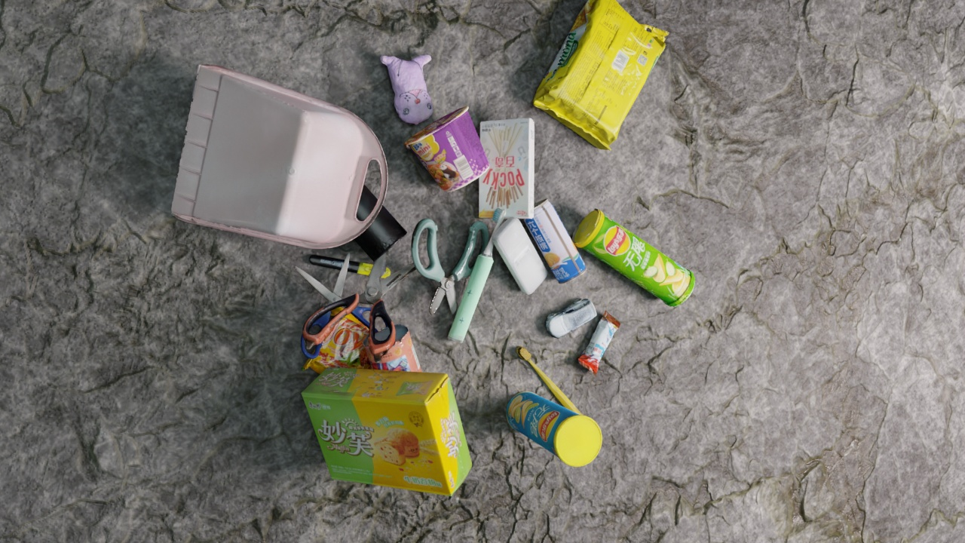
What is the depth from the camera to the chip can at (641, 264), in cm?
116.9
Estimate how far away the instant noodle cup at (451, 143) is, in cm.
106.0
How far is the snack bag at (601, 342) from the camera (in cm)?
117.6
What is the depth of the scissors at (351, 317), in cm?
99.7
